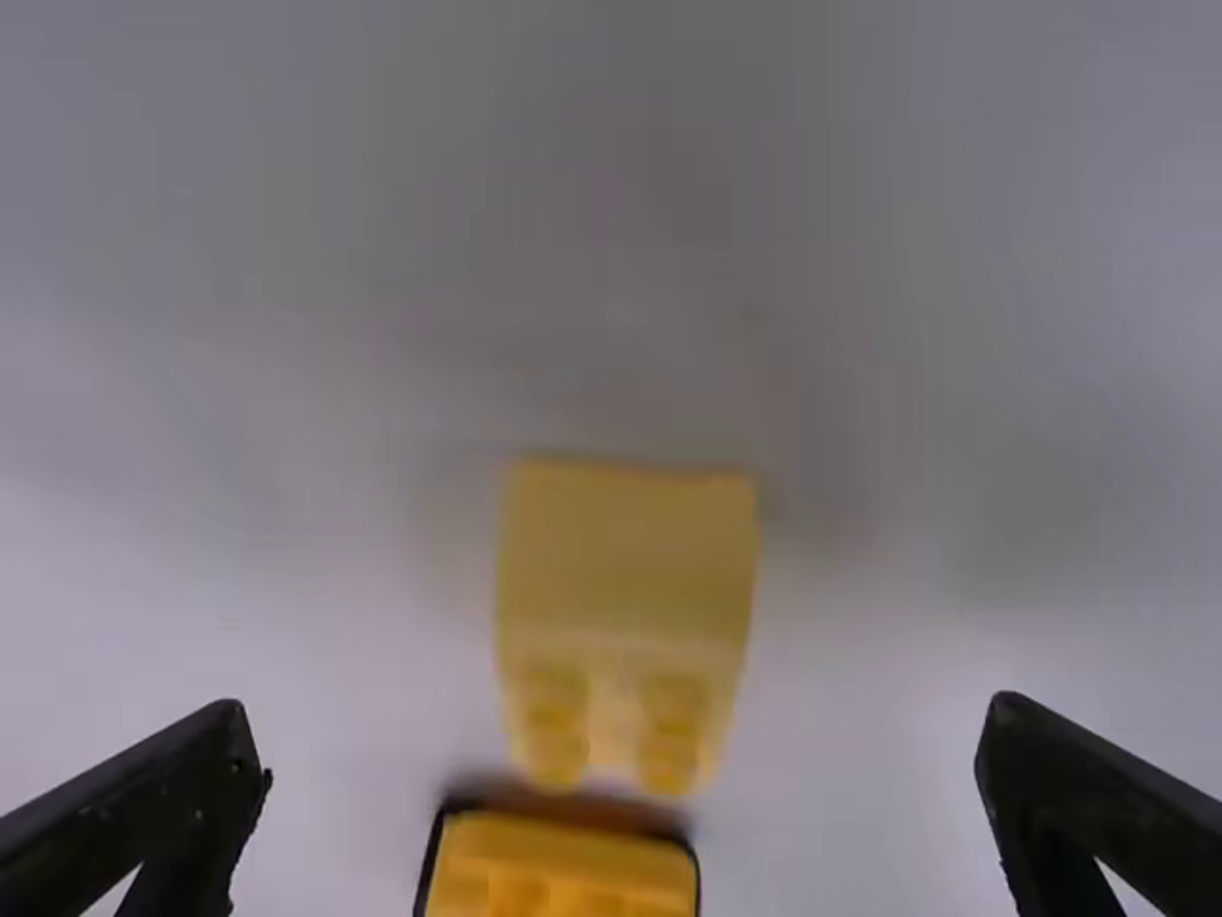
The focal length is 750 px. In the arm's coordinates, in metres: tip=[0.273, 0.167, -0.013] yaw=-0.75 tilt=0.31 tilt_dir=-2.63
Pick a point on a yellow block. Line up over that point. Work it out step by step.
Yellow block: pixel (629, 554)
Where the gripper would land: (623, 690)
Gap right in the picture ≈ 0.000 m
Gap up in the picture ≈ 0.019 m
Picture right, in the arm's axes = (cos(yaw), sin(yaw)) = (cos(-0.75), sin(-0.75)) = (0.732, -0.682)
Picture up, in the arm's axes = (-sin(yaw), cos(yaw)) = (0.682, 0.732)
Move = gap right · picture right + gap up · picture up = 0.000 · (0.732, -0.682) + 0.019 · (0.682, 0.732) = (0.013, 0.014) m
Goal = tip + move = (0.273, 0.167) + (0.013, 0.014) = (0.286, 0.181) m
Distance to move = √(0.013² + 0.014²) = 0.019 m
Lined up to begin with (within 0.02 m)? 0.019 < 0.02, so yes
